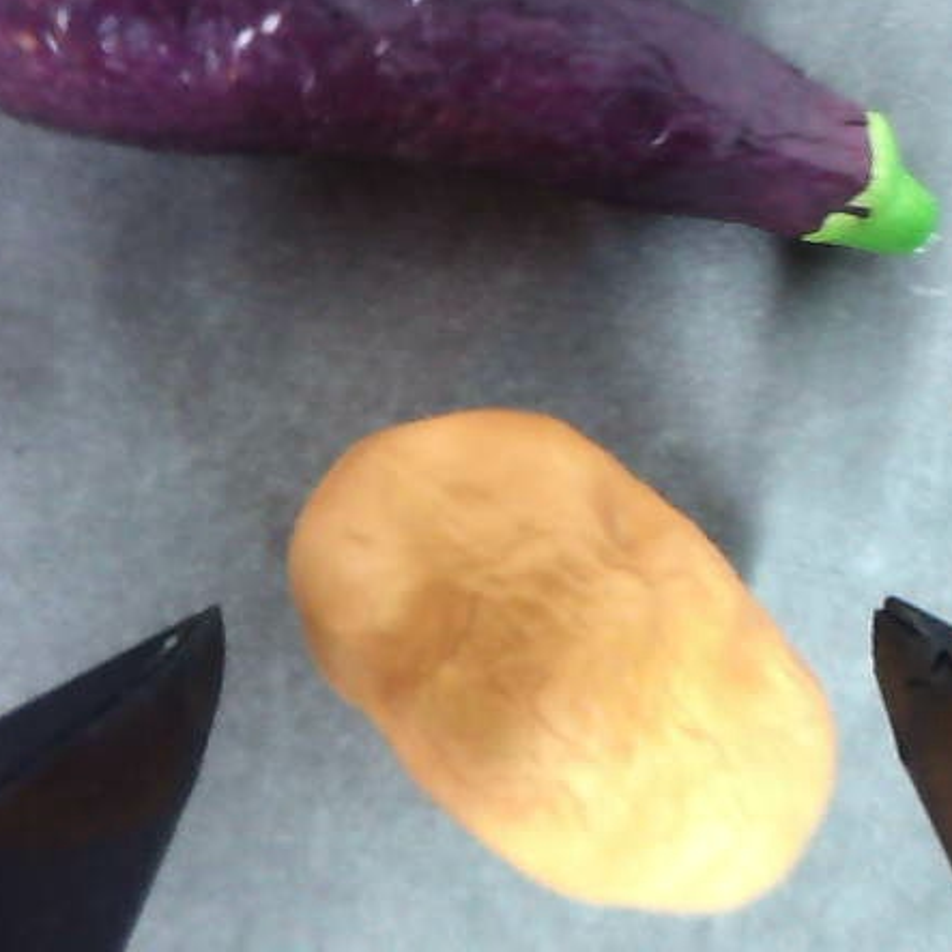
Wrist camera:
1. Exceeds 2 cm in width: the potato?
Yes
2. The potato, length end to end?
9 cm
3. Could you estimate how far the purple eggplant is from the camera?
14 cm
